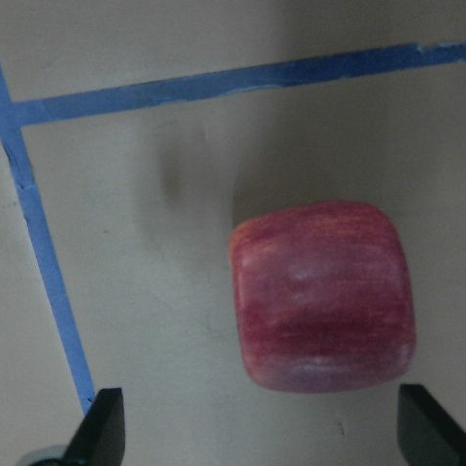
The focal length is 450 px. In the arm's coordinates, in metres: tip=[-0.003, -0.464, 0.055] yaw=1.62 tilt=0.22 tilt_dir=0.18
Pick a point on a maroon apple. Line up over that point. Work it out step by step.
Maroon apple: pixel (322, 295)
Going straight down, the gripper lands at: (254, 375)
Gap right in the picture: about 0.025 m
Gap up in the picture: about 0.033 m
Picture right, in the arm's axes = (cos(yaw), sin(yaw)) = (cos(1.62), sin(1.62)) = (-0.049, 0.999)
Picture up, in the arm's axes = (-sin(yaw), cos(yaw)) = (-0.999, -0.049)
Move = gap right * picture right + gap up * picture up = 0.025 * (-0.049, 0.999) + 0.033 * (-0.999, -0.049) = (-0.034, 0.023) m
Goal = tip + move = (-0.003, -0.464) + (-0.034, 0.023) = (-0.037, -0.441) m
Length of the move = sqrt((-0.034)^2 + 0.023^2) = 0.041 m
Lined up before moving (within 0.02 m)? 0.041 >= 0.02, so no
